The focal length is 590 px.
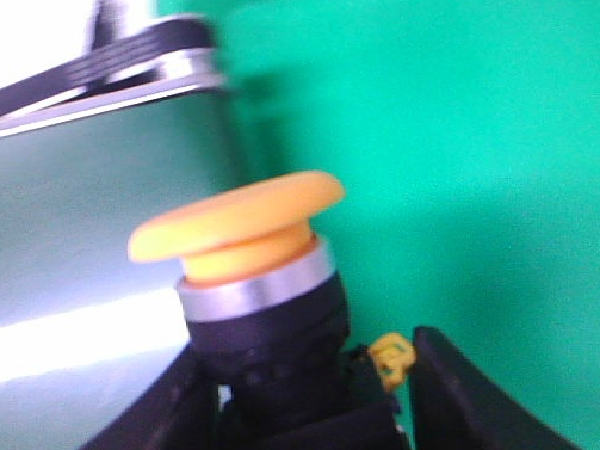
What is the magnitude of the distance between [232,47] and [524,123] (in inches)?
5.23

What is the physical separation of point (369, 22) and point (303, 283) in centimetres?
20.0

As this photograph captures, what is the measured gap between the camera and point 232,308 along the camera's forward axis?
89 mm

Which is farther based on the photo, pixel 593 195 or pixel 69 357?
pixel 593 195

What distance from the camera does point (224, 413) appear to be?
0.084m

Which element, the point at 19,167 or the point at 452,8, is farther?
the point at 452,8

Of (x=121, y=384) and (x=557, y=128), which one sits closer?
(x=121, y=384)

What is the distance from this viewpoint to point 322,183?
3.85 inches

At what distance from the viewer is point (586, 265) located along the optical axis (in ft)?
0.798

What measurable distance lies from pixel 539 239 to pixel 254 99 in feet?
0.447

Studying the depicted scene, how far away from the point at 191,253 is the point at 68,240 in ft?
0.359

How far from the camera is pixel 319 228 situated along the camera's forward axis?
253mm

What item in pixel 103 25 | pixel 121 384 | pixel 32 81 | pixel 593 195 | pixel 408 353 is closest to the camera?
pixel 408 353

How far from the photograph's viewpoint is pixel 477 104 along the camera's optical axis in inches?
10.04

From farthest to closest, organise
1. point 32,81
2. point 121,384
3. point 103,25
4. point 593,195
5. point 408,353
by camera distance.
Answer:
1. point 103,25
2. point 593,195
3. point 32,81
4. point 121,384
5. point 408,353

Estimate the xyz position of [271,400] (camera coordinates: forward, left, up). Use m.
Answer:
(0.090, 0.004, -0.027)

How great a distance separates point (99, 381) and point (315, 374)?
0.111m

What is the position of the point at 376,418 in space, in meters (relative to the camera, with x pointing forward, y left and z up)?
(0.088, -0.011, -0.029)

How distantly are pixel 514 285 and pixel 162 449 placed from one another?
7.85 inches

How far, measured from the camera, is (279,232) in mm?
93

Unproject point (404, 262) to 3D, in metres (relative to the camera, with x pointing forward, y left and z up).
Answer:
(0.249, -0.045, -0.016)

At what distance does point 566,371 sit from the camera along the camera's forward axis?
0.781ft

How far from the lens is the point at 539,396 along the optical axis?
0.779 feet
